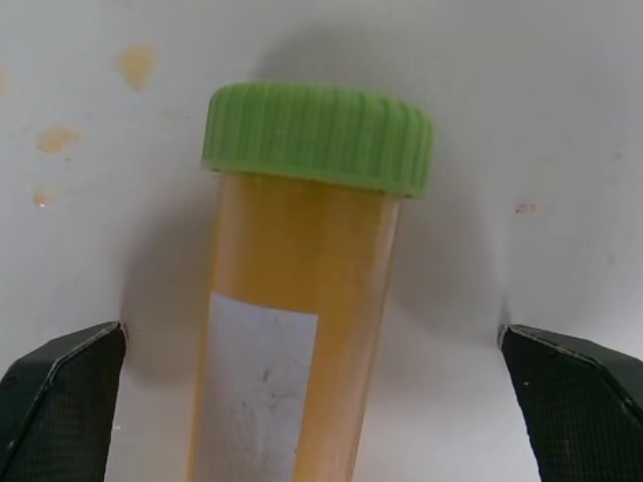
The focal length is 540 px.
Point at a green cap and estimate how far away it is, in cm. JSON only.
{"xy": [329, 134], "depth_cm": 7.4}
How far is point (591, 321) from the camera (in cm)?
10.1
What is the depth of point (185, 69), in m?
0.10
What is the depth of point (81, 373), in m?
0.08
